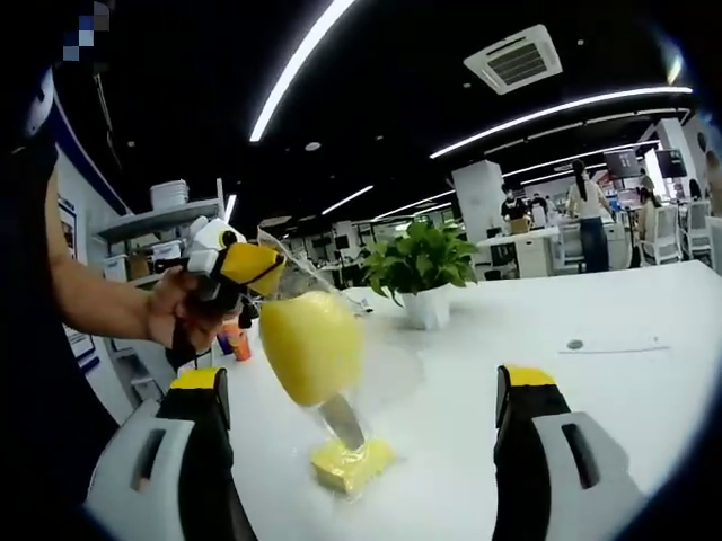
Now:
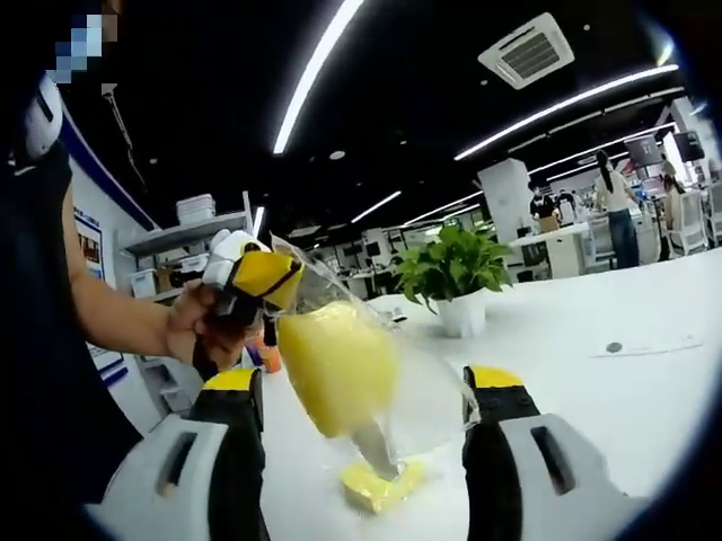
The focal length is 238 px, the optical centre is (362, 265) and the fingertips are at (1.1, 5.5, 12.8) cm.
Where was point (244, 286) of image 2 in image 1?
[231, 275]
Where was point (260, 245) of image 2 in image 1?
[236, 233]
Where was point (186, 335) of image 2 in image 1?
[166, 318]
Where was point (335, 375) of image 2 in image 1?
[313, 360]
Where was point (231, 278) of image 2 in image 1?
[218, 267]
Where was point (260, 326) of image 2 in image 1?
[238, 310]
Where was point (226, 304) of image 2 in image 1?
[211, 290]
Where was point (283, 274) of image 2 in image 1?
[269, 265]
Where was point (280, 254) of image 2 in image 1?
[265, 247]
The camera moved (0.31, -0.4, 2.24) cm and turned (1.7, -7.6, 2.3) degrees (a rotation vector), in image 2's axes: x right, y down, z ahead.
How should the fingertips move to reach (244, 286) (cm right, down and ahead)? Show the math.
Same point in image 1: (231, 275)
Lens distortion: too large to triangulate
Depth ≈ 14.7 cm
Right of the camera ≈ -8.1 cm
Down from the camera ≈ 1.4 cm
Offset = (right, down, depth) - fingertips = (-8.1, 1.4, 14.7) - (1.1, 5.5, 12.8) = (-9.2, -4.1, 1.9) cm
If I closed now, would that point be between the fingertips? no
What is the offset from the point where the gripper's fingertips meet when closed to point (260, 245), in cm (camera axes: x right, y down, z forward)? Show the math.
Same point in image 1: (236, 233)
Lens distortion: too large to triangulate
Depth ≈ 25.8 cm
Right of the camera ≈ -12.0 cm
Down from the camera ≈ -2.4 cm
Offset = (right, down, depth) - fingertips = (-12.0, -2.4, 25.8) - (1.1, 5.5, 12.8) = (-13.1, -7.9, 13.0) cm
If I closed now, would that point be between the fingertips? no
